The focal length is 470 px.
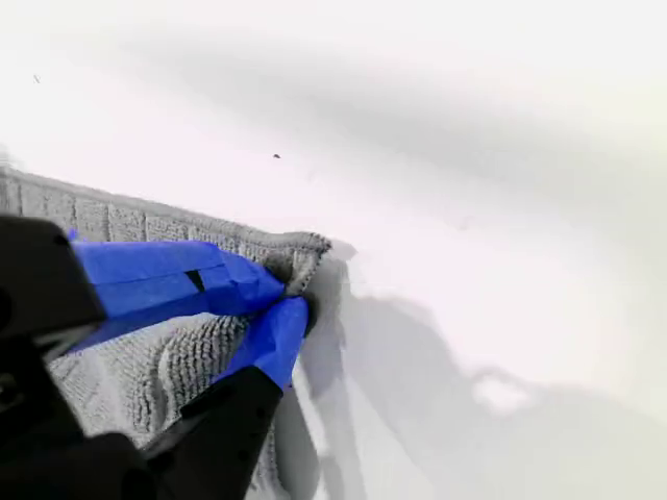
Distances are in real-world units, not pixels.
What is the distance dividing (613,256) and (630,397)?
3.8 cm

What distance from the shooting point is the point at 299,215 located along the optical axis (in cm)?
16.0

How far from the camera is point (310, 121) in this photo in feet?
0.506

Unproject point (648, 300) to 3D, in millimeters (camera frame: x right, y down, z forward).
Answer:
(79, 13, 121)

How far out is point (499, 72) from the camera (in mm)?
130

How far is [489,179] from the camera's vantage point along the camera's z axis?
0.136m

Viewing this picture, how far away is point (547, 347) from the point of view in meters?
0.133

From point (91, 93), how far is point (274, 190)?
9.6cm

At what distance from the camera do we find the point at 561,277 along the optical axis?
5.09 inches

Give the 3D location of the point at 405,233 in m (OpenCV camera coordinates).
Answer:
(0.021, -0.005, 0.147)

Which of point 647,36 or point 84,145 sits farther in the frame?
point 84,145

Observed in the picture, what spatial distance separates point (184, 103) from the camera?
0.571ft

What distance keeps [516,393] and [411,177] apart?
7.1 centimetres

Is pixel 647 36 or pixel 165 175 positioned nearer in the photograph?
pixel 647 36

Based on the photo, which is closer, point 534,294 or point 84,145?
point 534,294

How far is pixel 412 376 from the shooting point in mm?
151

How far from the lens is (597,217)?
0.124 meters

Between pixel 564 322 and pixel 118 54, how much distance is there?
18.5 centimetres

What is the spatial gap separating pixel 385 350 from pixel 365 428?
0.029m

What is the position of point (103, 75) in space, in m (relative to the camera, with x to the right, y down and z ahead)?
(-0.093, -0.070, 0.189)
